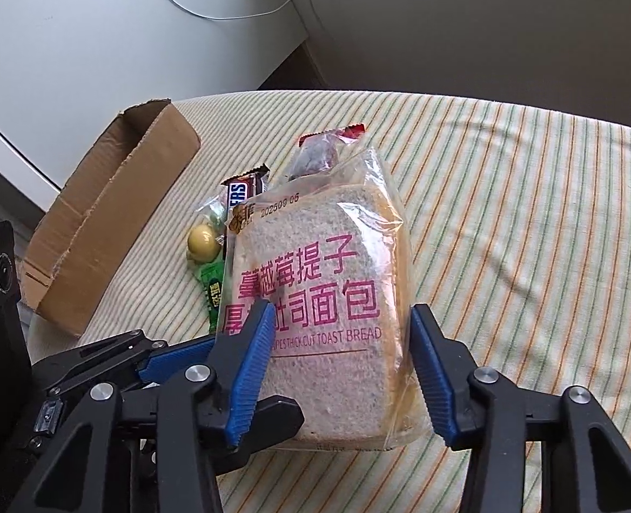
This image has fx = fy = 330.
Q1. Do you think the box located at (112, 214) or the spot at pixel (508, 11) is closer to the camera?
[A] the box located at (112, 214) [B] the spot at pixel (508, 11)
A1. A

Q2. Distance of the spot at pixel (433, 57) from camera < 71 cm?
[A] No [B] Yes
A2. B

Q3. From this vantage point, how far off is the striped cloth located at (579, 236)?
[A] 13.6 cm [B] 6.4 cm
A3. A

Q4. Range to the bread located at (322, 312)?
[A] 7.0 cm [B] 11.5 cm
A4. B

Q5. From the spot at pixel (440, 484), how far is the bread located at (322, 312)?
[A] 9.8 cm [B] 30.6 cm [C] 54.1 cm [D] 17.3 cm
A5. A

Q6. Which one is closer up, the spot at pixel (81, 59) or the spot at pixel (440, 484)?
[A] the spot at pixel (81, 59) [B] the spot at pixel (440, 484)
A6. B

